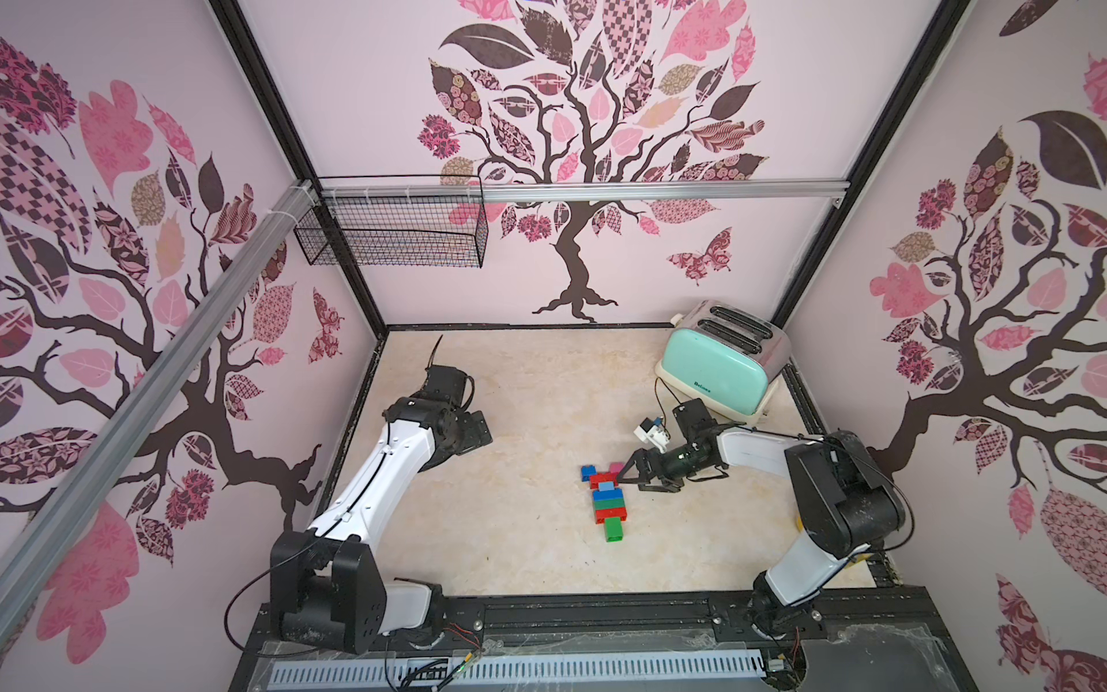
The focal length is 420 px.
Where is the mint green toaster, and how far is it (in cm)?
(731, 361), 92.2 cm
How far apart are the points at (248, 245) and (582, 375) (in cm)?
75.7
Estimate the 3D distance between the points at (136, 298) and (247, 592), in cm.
43.3
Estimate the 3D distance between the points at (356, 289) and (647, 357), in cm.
80.8
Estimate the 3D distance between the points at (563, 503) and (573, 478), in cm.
5.9
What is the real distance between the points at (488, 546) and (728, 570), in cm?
47.7
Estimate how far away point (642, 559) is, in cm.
82.8
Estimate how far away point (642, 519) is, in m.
0.883
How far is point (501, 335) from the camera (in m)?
1.232
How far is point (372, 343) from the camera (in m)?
1.246
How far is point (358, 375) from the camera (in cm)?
116.4
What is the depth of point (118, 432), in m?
0.507
